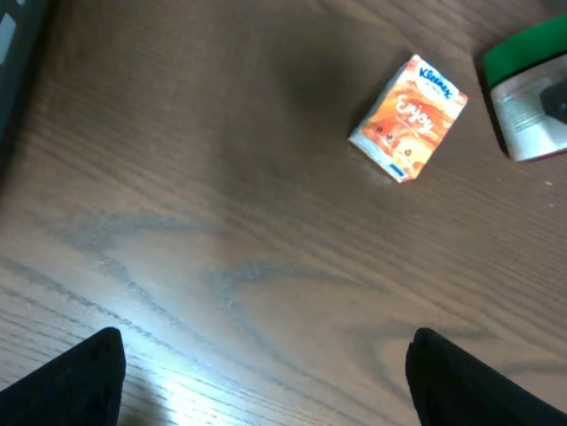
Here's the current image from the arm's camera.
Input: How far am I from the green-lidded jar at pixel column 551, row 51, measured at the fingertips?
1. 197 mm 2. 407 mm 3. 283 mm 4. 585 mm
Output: 3. 283 mm
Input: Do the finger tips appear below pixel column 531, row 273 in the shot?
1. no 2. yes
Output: 2. yes
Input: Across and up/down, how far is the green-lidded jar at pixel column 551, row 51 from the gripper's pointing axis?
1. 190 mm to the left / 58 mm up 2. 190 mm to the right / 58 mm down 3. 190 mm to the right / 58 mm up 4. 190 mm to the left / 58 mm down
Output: 3. 190 mm to the right / 58 mm up
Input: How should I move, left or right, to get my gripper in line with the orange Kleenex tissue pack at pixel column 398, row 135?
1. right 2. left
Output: 1. right
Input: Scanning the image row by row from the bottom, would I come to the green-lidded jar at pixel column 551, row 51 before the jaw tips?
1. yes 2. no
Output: 2. no
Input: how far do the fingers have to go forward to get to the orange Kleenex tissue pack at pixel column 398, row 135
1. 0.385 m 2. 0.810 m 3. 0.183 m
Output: 3. 0.183 m
